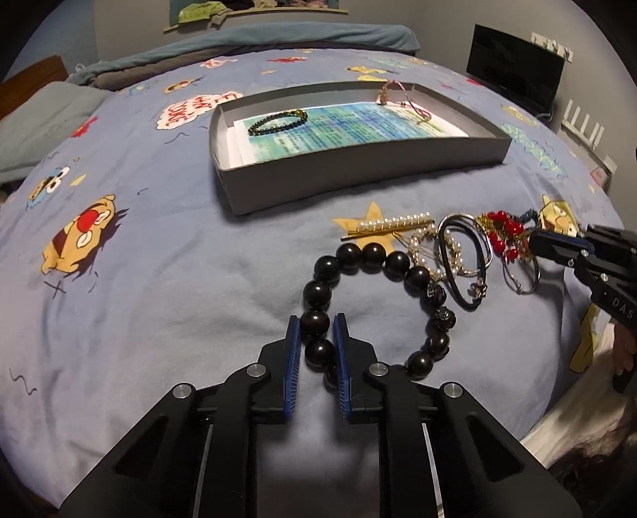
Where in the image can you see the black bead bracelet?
[374, 255]

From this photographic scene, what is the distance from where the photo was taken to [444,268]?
0.454ft

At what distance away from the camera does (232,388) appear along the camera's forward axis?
0.219 feet

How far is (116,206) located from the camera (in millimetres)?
168

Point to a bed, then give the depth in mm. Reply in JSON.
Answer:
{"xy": [159, 279], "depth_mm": 122}

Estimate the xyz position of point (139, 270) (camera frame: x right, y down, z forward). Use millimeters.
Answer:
(-112, 5, 124)

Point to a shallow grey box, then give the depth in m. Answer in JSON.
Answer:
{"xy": [357, 179], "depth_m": 0.165}

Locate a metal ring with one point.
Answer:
(522, 279)

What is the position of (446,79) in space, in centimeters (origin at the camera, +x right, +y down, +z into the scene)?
(39.6, -56.8, 52.3)

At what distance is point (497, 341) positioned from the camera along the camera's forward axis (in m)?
0.117

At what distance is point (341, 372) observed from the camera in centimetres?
8.1

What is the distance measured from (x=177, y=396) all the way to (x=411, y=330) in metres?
0.113

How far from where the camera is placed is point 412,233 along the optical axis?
153 mm

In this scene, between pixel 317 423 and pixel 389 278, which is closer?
pixel 317 423

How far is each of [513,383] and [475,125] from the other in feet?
0.933

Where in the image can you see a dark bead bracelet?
(277, 122)

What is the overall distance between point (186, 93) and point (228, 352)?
0.547 m

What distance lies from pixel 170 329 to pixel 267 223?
0.087 metres

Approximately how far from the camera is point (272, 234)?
0.146 meters

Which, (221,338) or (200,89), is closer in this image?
(221,338)

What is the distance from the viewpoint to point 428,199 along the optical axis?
0.167 metres

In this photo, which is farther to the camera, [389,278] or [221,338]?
[389,278]
